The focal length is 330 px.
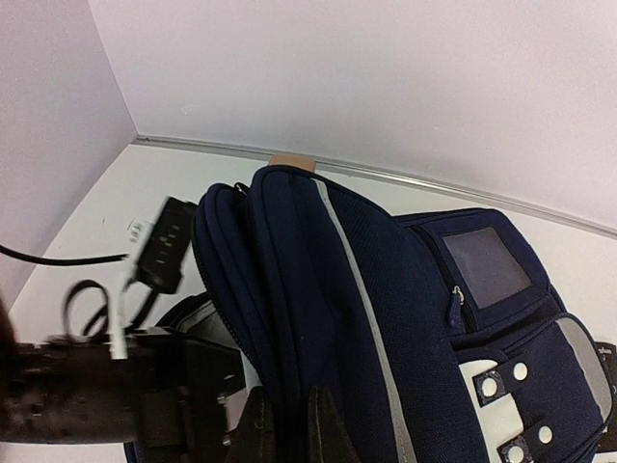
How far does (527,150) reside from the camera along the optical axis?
16.84 inches

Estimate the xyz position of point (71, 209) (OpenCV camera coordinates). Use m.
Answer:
(-0.451, -0.044, 0.545)

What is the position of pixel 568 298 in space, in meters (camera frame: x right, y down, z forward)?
(0.393, 0.098, 0.374)

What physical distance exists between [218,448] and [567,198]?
2.054 ft

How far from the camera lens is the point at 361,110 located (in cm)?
48.3

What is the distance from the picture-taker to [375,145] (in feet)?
1.723

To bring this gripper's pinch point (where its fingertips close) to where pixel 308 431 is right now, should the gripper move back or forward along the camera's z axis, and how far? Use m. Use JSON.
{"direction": "back", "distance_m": 0.026}

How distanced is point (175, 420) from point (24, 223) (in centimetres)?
53.3

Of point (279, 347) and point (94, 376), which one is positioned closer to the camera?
point (279, 347)

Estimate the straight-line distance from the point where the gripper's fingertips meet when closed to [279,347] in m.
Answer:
0.019

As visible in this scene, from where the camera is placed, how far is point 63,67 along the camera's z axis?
434 mm

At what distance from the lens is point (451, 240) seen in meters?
0.310

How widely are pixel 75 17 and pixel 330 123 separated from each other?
512mm

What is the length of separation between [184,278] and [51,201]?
12.97 inches

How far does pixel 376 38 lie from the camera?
38.3 centimetres

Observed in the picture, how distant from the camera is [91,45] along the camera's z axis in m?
0.477

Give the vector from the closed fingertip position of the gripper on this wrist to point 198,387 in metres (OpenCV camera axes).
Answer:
(-0.051, 0.021, 0.045)

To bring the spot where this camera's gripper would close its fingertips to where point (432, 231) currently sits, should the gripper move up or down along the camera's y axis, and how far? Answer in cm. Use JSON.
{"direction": "up", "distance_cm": 5.2}

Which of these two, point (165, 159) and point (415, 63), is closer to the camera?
point (415, 63)

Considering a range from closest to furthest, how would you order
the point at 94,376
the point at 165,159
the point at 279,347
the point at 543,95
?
the point at 279,347 → the point at 94,376 → the point at 543,95 → the point at 165,159

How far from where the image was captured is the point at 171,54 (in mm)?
491

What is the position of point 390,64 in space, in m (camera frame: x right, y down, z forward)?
(0.123, -0.232, 0.408)

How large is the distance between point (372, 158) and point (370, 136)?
1.81 inches

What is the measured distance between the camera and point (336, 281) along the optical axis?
0.138 m

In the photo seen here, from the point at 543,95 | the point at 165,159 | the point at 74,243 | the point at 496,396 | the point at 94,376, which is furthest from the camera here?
the point at 165,159

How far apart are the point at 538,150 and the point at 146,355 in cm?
55.7
